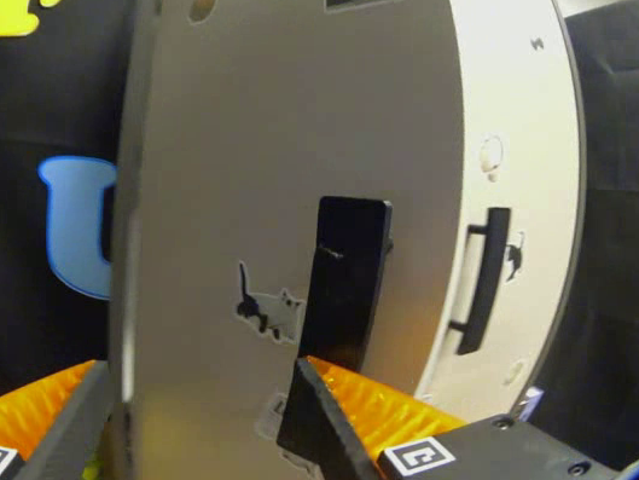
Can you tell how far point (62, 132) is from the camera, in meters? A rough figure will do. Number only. 0.58
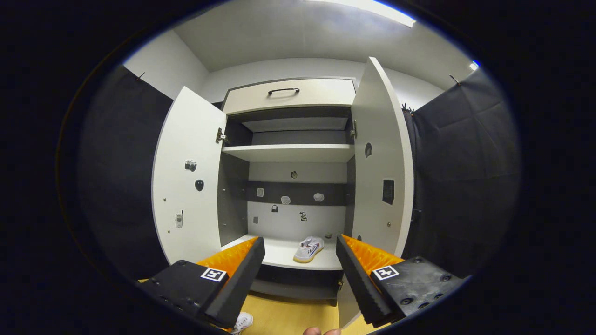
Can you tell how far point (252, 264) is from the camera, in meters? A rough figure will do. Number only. 0.10
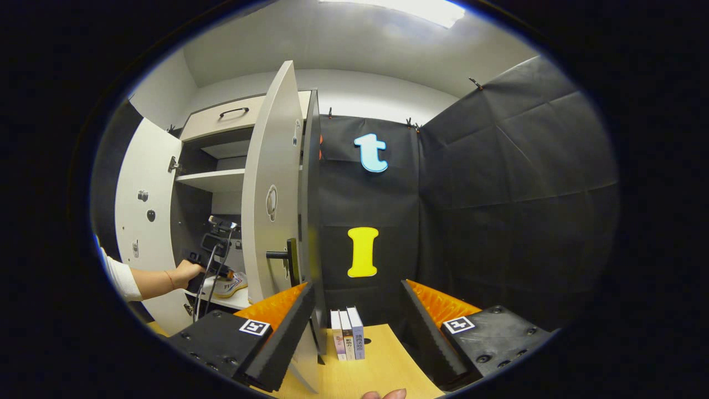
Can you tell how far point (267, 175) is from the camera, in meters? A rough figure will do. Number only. 0.20
